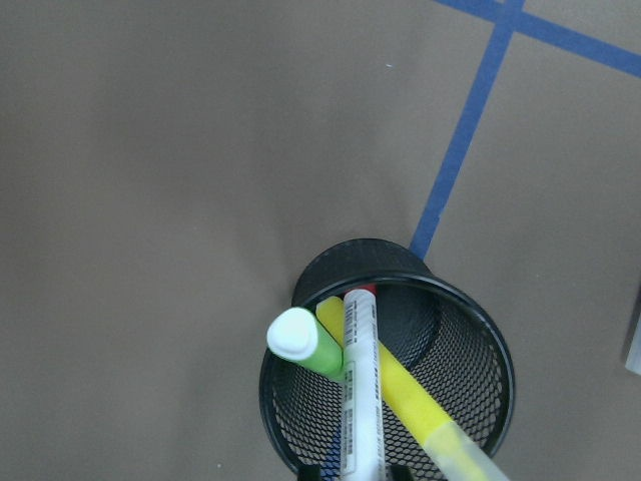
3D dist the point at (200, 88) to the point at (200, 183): 4.9 cm.
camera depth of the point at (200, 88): 24.1 cm.
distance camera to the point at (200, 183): 24.8 cm.
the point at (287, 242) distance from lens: 25.2 cm.
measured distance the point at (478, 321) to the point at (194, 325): 16.1 cm.
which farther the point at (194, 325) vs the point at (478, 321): The point at (194, 325).
